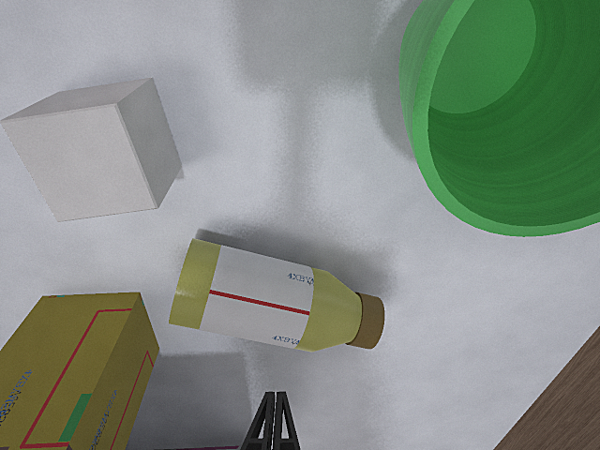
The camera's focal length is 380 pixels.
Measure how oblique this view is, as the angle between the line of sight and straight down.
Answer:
33 deg
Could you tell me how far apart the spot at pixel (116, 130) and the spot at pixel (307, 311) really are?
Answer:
4.6 inches
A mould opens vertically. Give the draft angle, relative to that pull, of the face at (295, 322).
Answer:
68 deg
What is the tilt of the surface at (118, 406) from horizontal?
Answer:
90 deg
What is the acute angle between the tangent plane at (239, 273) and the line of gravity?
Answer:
23 deg
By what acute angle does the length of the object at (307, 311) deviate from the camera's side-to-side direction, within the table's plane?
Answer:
19 deg
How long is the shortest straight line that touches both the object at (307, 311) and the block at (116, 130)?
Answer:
1.3 inches
